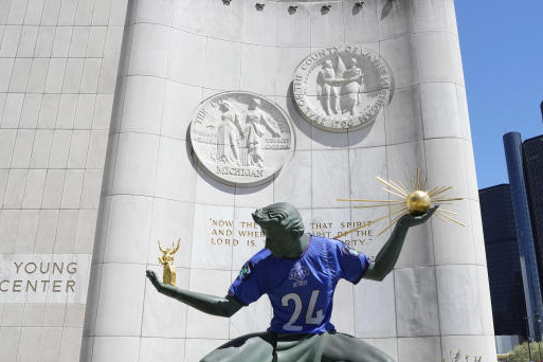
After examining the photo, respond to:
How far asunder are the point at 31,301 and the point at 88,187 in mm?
4435

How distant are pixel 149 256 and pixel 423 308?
23.6 ft

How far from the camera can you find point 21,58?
66.9ft

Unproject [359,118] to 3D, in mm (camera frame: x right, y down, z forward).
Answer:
(2675, -1859, 14010)

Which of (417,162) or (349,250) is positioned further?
(417,162)

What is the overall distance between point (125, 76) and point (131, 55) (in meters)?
0.69

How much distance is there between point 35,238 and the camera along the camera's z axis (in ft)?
56.7

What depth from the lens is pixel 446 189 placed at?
12173 millimetres

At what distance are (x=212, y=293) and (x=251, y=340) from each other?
346 centimetres

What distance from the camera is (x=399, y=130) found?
13.6 metres

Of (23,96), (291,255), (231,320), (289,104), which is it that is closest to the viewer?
(291,255)

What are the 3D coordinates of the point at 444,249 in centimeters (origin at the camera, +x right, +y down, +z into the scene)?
(454, 180, 1179)

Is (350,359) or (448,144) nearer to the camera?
(350,359)

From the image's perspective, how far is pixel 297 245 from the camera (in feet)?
27.9

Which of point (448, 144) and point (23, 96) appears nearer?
point (448, 144)

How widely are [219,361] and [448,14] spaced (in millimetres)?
12181

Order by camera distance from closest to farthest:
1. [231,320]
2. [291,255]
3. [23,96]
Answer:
[291,255]
[231,320]
[23,96]

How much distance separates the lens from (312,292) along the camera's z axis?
28.3ft

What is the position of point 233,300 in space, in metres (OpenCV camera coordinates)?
(-0.70, 2.26, 8.71)

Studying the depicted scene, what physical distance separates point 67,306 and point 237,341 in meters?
9.58

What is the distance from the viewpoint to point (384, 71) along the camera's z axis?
14277 mm

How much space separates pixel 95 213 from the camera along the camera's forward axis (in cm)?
1771

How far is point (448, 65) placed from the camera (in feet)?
45.3
